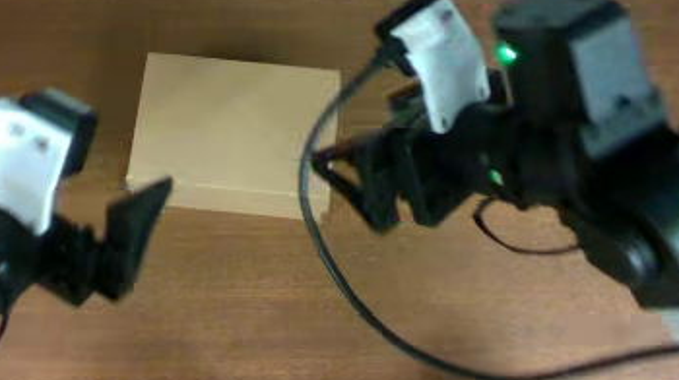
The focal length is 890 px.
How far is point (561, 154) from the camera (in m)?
0.482
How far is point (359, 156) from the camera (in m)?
0.532
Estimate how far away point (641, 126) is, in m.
0.450
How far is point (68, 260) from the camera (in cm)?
53.2
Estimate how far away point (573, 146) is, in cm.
47.9
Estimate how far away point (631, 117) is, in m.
0.446
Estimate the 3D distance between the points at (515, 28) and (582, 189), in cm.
8.9
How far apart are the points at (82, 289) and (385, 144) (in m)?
0.206
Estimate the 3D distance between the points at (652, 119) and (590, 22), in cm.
6.5
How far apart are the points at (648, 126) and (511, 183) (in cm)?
8.6
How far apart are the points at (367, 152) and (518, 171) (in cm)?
8.8
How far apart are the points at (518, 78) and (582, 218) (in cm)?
8.0
